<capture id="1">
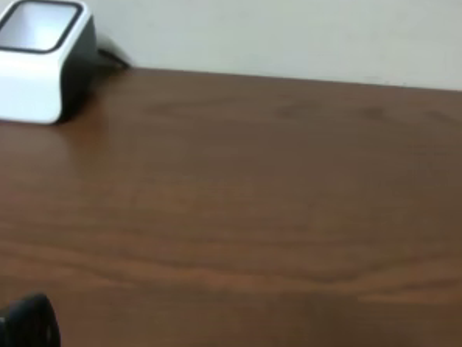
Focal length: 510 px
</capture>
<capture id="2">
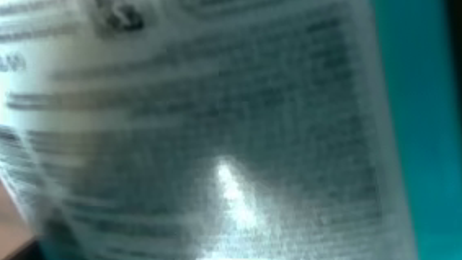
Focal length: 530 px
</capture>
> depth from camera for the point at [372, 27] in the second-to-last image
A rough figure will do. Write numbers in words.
fifty-five centimetres
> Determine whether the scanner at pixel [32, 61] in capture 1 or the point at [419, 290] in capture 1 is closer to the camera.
the point at [419, 290] in capture 1
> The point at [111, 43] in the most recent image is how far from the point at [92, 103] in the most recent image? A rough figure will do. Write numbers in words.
one centimetre
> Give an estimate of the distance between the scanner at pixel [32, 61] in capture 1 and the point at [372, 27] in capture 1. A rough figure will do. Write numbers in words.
thirty-five centimetres
